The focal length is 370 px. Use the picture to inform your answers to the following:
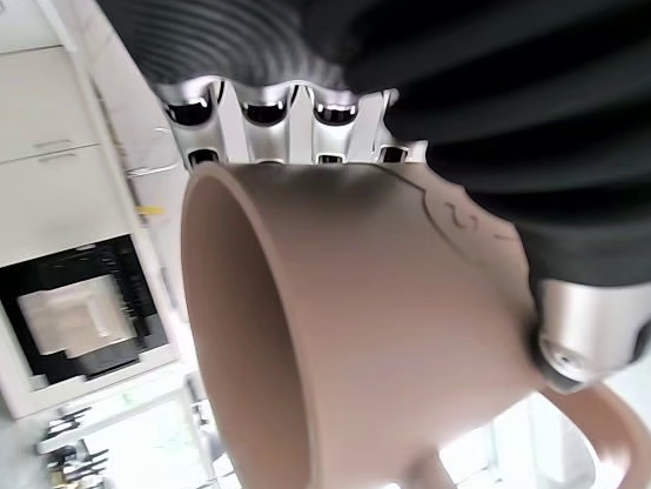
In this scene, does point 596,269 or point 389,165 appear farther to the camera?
point 389,165

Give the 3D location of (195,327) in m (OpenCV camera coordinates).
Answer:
(-0.051, 0.033, 0.143)

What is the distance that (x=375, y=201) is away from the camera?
0.09 meters

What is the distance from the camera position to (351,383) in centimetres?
6.7

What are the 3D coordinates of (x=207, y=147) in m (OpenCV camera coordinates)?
(-0.041, -0.033, 0.131)

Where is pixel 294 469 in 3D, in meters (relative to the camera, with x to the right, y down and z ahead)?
(-0.010, 0.072, 0.112)

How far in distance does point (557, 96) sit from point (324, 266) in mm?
46

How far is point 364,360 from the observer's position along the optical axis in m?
0.07

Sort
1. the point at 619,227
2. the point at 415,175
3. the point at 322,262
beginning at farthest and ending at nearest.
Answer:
the point at 415,175
the point at 322,262
the point at 619,227

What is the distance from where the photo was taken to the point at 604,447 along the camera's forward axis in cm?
9.0

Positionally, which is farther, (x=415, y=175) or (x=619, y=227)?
(x=415, y=175)

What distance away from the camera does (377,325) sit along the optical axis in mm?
73

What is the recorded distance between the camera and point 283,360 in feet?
0.47

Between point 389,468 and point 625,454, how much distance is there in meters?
0.06

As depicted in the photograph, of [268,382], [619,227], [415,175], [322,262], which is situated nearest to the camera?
[619,227]

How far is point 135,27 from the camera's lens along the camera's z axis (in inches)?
2.67

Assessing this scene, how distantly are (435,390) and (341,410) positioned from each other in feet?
0.08

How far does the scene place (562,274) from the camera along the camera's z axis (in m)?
0.07

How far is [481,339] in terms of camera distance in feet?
0.27

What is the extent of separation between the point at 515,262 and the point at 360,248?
0.149ft

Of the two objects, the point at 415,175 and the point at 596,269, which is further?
the point at 415,175
